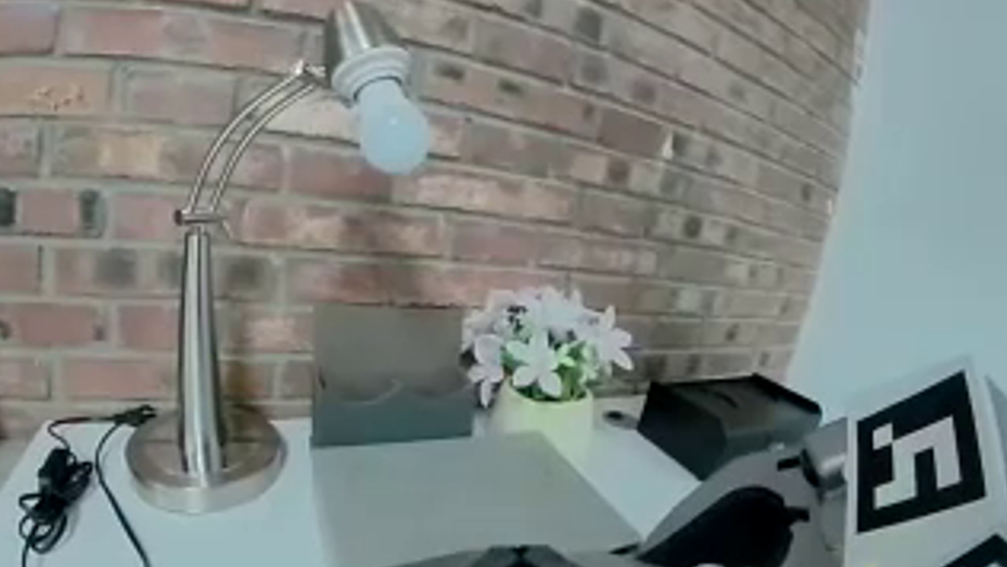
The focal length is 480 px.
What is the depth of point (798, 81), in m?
0.754
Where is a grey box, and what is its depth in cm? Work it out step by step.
Pixel: (387, 364)
Endpoints: (317, 375), (463, 375)
Size in pixels = 463 - 317 = 146 px
True size ≈ 15.5 cm
Distance from the camera = focal length × true size / size in pixels = 480 × 15.5 / 146 = 51.0 cm
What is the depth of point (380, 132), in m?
0.297
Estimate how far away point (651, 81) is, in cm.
61.7
